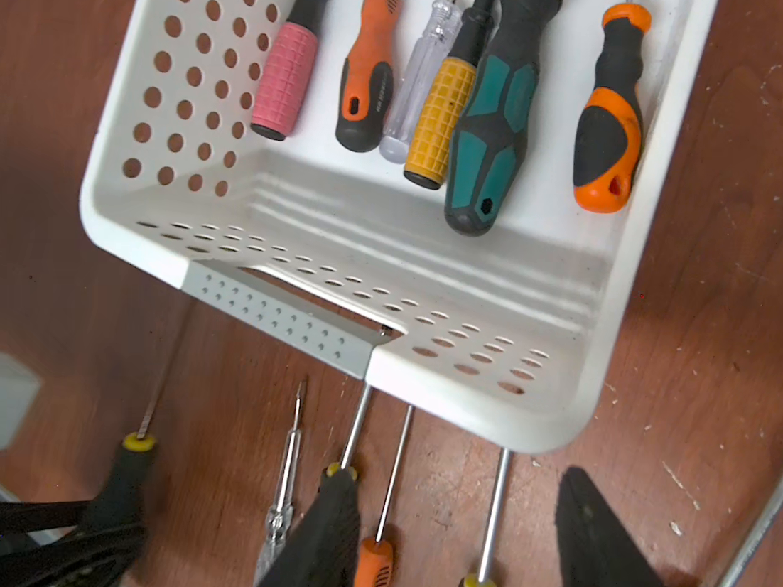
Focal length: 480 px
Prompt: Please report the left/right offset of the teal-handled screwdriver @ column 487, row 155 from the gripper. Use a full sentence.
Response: The left/right displacement of the teal-handled screwdriver @ column 487, row 155 relative to the tool tip is 14 mm to the right.

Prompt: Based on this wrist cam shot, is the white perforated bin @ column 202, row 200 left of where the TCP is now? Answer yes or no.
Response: Yes

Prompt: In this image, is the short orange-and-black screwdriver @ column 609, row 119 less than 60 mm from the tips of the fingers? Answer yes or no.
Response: No

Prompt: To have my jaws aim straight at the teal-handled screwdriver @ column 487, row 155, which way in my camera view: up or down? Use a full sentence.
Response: Going by the hand-eye camera, the hand must shift toward the teal-handled screwdriver @ column 487, row 155 up.

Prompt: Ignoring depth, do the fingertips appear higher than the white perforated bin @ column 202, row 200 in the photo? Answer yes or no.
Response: No.

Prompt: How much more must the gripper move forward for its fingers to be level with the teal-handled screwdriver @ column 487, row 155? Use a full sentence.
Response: Looking down the gripper's axis, the fingertips are behind the teal-handled screwdriver @ column 487, row 155 by 123 mm.

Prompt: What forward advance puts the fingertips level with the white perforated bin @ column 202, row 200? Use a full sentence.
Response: The gripper's remaining advance to be level with the white perforated bin @ column 202, row 200 is 160 mm.

